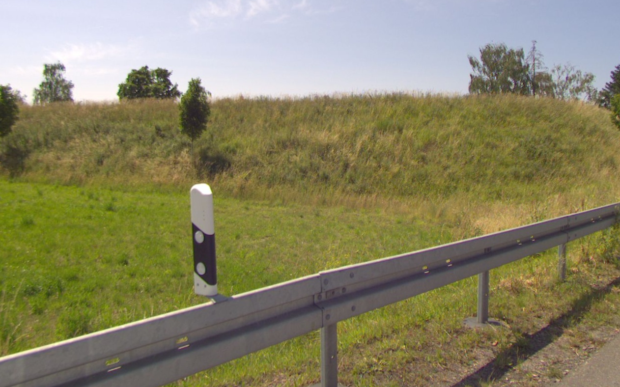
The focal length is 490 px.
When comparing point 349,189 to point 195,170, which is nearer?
point 349,189

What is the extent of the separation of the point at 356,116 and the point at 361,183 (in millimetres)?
7528

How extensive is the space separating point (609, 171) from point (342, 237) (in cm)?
2274

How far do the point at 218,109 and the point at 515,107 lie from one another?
22.1 m

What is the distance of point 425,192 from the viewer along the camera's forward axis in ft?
90.1

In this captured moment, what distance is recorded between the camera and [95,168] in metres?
33.4

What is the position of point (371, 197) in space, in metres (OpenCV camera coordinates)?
(3.34, 0.21, 26.94)

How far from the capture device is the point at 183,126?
1261 inches

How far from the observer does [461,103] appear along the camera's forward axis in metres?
34.7

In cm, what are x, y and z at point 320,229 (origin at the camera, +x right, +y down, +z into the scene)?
(41, 132, 1931)

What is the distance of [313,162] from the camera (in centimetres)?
2993

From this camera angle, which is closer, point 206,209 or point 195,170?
point 206,209

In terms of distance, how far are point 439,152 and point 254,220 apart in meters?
14.4

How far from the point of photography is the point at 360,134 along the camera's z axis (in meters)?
31.7

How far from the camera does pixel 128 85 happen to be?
55662 millimetres

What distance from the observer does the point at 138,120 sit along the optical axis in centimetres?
3830

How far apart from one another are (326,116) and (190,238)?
19.6m

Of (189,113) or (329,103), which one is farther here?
(329,103)

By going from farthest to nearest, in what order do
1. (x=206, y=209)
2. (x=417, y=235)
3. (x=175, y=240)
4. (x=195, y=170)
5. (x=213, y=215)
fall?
(x=195, y=170)
(x=206, y=209)
(x=213, y=215)
(x=417, y=235)
(x=175, y=240)

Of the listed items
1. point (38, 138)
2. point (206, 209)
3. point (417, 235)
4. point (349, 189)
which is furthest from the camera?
point (38, 138)

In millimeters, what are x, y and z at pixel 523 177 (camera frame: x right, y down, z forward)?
(12336, -936, 28484)

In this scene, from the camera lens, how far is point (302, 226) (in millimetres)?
20055

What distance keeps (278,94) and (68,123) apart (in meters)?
17.4
